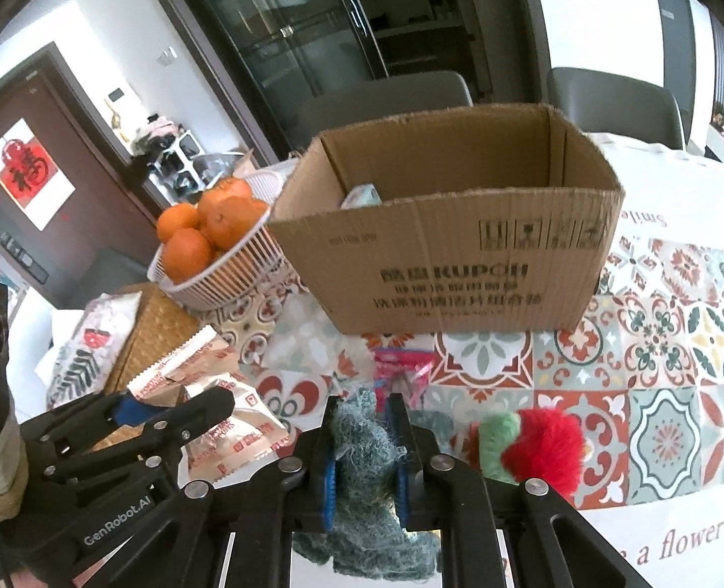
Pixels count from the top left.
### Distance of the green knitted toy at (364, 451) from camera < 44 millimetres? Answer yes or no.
no

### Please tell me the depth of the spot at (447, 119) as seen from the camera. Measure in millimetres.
244 millimetres

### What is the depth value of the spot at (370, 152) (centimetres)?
28.9 centimetres

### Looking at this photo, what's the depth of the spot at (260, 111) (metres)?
1.442 metres

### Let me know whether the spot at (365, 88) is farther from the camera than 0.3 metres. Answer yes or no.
yes

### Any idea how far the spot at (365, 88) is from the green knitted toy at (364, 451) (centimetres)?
64.3 centimetres

